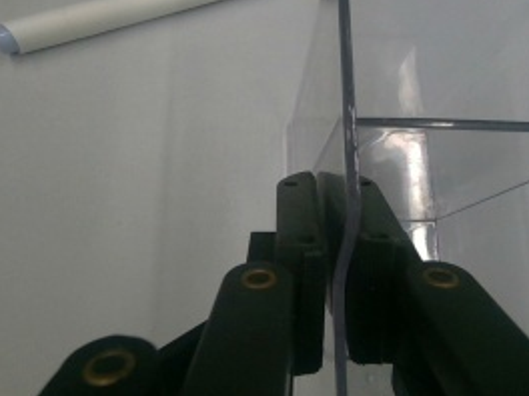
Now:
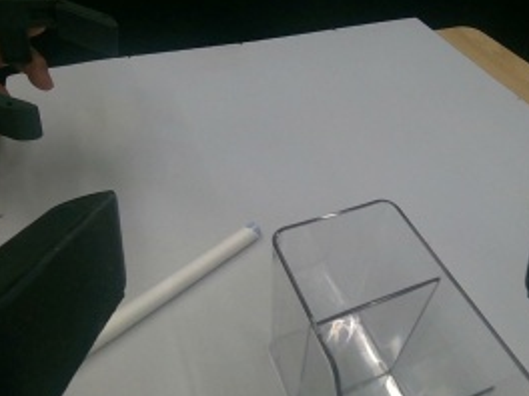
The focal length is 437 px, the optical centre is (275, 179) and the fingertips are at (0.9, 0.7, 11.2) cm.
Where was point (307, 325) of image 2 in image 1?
[339, 114]
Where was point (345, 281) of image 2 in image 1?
[431, 79]
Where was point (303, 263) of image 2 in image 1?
[378, 28]
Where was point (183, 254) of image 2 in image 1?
out of view
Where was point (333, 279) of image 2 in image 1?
[414, 70]
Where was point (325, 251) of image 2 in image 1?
[420, 25]
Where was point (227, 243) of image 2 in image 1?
out of view
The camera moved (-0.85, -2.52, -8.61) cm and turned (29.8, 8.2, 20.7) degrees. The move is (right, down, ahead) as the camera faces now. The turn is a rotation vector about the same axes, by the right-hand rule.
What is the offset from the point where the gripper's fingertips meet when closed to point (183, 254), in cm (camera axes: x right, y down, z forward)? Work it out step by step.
Match in image 1: out of view, so can't triangulate
Depth by eye ~ 30.2 cm
Right of the camera = (x - centre x) * depth / focal length = (183 - 275) * 30.2 / 437 = -6.4 cm
Down from the camera = (y - centre y) * depth / focal length = (254 - 179) * 30.2 / 437 = 5.2 cm
Offset = (right, down, depth) - fingertips = (-6.4, 5.2, 30.2) - (0.9, 0.7, 11.2) = (-7.3, 4.5, 19.0) cm
Is that point where the fingertips would close? no
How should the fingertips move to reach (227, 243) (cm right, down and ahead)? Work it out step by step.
Match in image 1: out of view, so can't triangulate
Depth by eye ~ 29.6 cm
Right of the camera = (x - centre x) * depth / focal length = (227 - 275) * 29.6 / 437 = -3.3 cm
Down from the camera = (y - centre y) * depth / focal length = (243 - 179) * 29.6 / 437 = 4.3 cm
Offset = (right, down, depth) - fingertips = (-3.3, 4.3, 29.6) - (0.9, 0.7, 11.2) = (-4.2, 3.6, 18.4) cm
Is that point where the fingertips would close? no
